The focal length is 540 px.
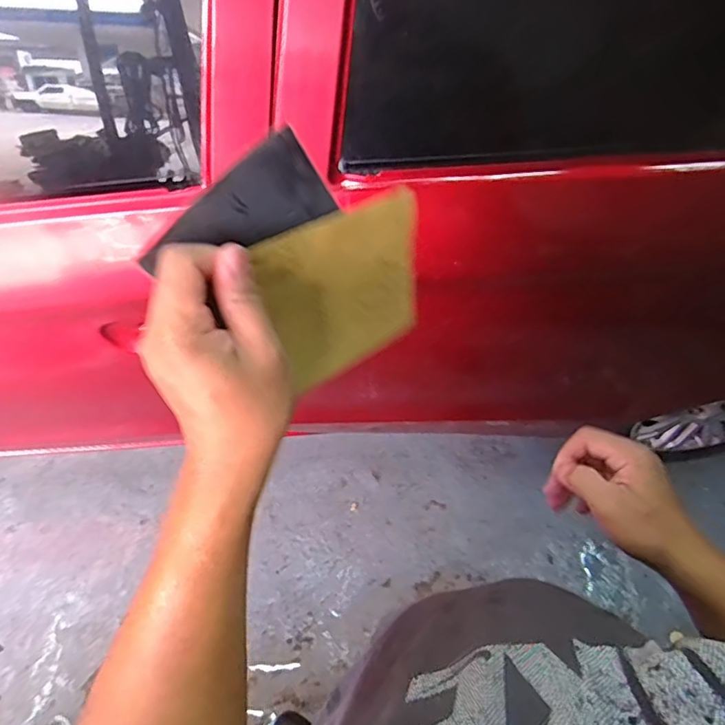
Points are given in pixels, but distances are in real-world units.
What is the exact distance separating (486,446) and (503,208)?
0.807 meters

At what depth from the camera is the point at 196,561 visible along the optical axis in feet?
0.994

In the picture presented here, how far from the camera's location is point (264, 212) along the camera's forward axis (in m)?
0.322

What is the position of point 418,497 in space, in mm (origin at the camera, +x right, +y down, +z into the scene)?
(160, 386, 1539)

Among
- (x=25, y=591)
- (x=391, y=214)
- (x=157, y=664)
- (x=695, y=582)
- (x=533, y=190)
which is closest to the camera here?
(x=157, y=664)

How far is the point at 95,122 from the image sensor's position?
1.522 m

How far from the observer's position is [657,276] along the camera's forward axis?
101.9 centimetres

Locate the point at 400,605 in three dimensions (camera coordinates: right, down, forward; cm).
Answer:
(9.6, 61.0, 135.2)

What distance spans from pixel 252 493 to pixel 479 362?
96.2 cm

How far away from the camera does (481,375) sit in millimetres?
1230

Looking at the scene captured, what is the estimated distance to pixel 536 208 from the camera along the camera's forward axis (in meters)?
1.011

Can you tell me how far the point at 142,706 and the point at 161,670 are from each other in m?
0.018

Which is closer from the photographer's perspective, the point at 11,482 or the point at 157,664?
the point at 157,664

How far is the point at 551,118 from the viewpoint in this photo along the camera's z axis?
1.123m

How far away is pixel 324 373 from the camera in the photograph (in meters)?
0.411

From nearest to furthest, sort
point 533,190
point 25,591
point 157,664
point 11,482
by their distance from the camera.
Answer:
point 157,664
point 533,190
point 25,591
point 11,482

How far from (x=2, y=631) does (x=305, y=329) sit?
1449 millimetres

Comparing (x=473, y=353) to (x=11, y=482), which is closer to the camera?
(x=473, y=353)

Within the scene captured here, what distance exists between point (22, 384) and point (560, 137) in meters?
1.598

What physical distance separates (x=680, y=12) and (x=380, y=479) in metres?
1.222

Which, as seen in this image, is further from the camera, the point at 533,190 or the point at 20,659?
the point at 20,659

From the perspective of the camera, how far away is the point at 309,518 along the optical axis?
1.486 m

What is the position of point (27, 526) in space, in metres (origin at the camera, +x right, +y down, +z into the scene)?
(-0.921, 0.452, 1.485)
